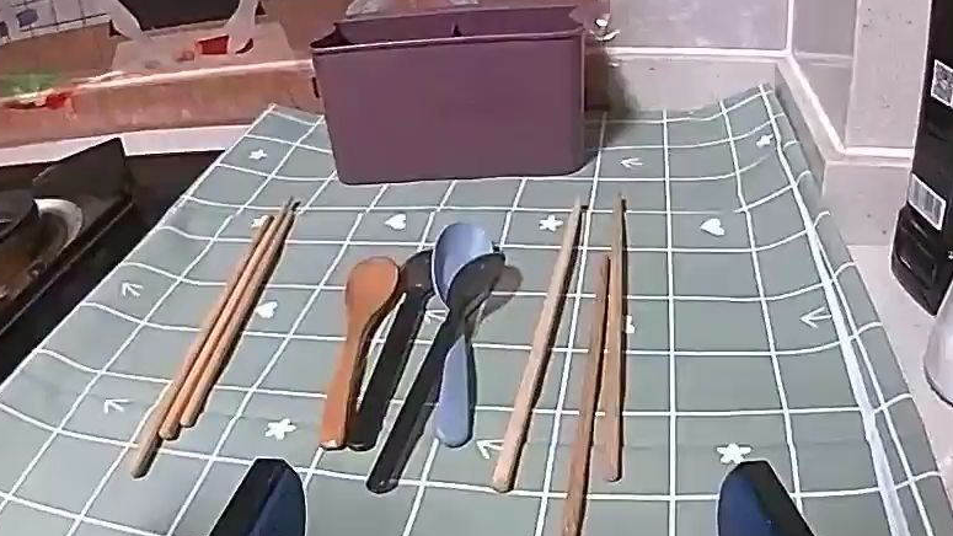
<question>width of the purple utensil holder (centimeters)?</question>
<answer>18.2</answer>
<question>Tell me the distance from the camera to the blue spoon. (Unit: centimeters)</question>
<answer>43.1</answer>
